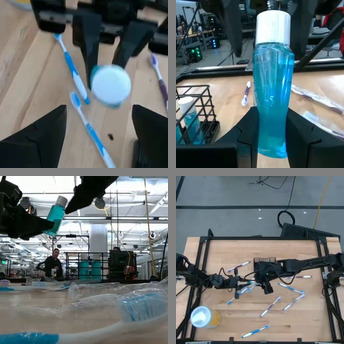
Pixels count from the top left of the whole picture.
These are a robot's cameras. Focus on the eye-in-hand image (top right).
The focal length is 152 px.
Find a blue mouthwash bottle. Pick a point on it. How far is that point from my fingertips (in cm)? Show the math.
Where the fingertips would meet: at (268, 112), depth ≈ 11.0 cm
Blue mouthwash bottle: at (271, 84), depth ≈ 8.9 cm
Ahead = object depth − fingertip depth = 8.9 − 11.0 = -2.1 cm
Right of the fingertips ≈ -0.1 cm
Down from the fingertips ≈ -2.0 cm
Straight-line distance = √(ahead² + right² + down²) = √((-2.1)² + (-0.1)² + (-2.0)²) = 2.9 cm
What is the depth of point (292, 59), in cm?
9.3
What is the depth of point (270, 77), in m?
0.09
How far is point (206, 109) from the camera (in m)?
0.41
